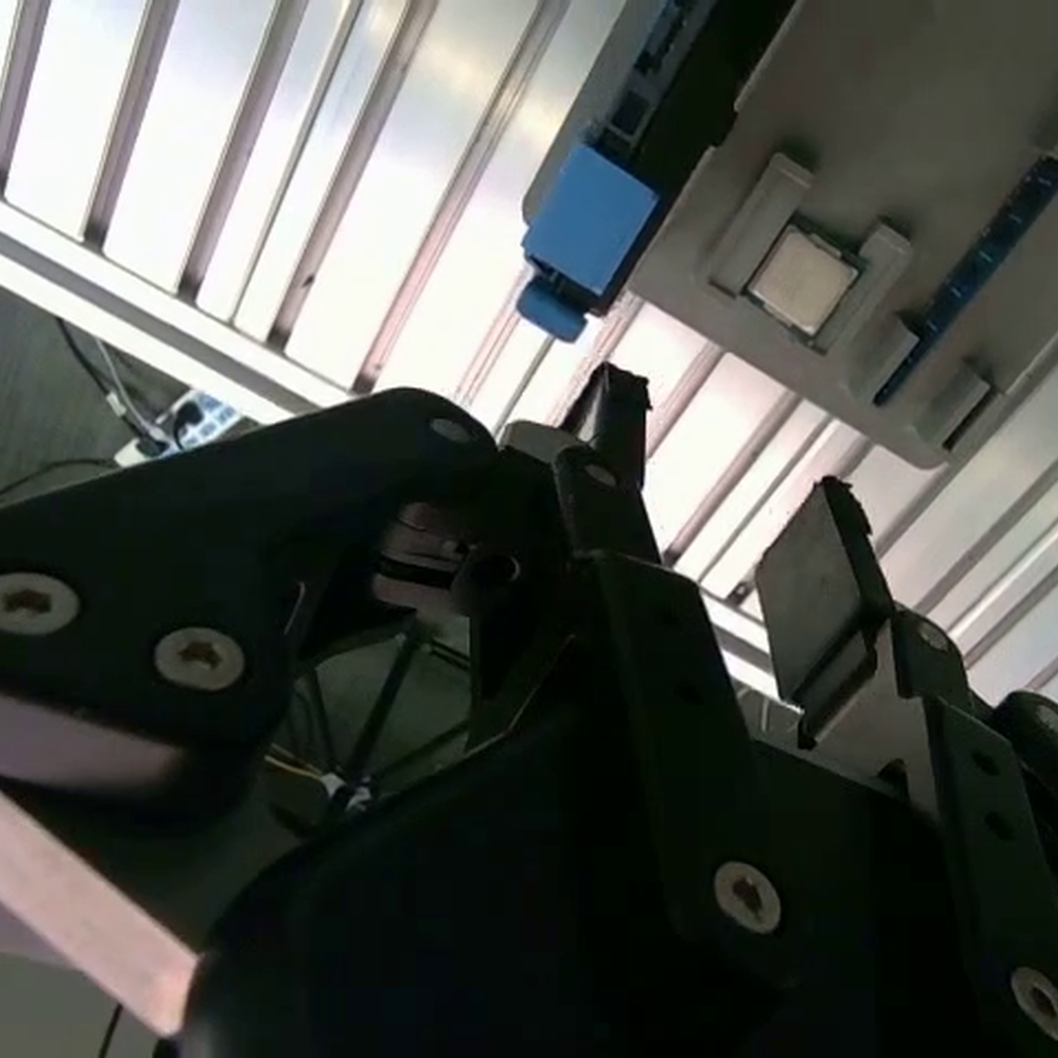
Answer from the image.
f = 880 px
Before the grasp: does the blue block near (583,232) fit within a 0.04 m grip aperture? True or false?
True
